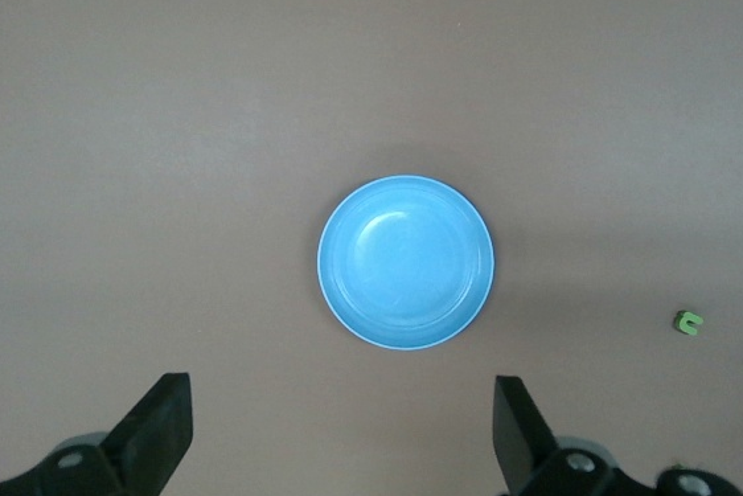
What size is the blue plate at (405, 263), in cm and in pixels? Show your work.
Actual size: about 20.1 cm
Edge pixels: (321, 290), (489, 234)
Size in the image = sqrt((489 - 321)^2 + (290 - 234)^2) = 177 px
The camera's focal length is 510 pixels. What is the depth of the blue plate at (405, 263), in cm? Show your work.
Depth = focal length * actual size / size in the image = 510 * 20.1 / 177 = 57.9 cm
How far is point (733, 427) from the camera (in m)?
0.609
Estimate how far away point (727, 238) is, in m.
0.596
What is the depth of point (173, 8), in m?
0.594
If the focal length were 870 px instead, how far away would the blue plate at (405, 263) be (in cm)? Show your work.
Depth = focal length * actual size / size in the image = 870 * 20.1 / 177 = 98.8 cm
